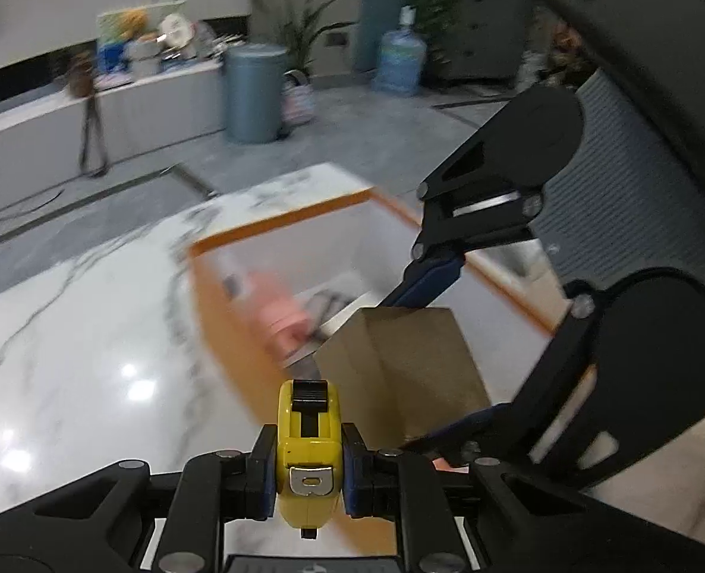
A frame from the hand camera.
**Question:** Please tell me whether the marble table at (15, 349) or the yellow tape measure at (309, 456) is farther from the camera.
A: the marble table
B: the yellow tape measure
**Answer:** A

**Question:** Range to the orange-rimmed tray at (217, 313)?
A: 17 centimeters
B: 70 centimeters
C: 35 centimeters
**Answer:** C

**Question:** Guess how far point (390, 128) is from the lens.
A: 1239 centimeters
B: 204 centimeters
C: 680 centimeters
D: 373 centimeters
**Answer:** B

**Question:** Where along the depth axis is point (177, 74), counting from the camera?
A: 151 centimeters
B: 73 centimeters
**Answer:** A

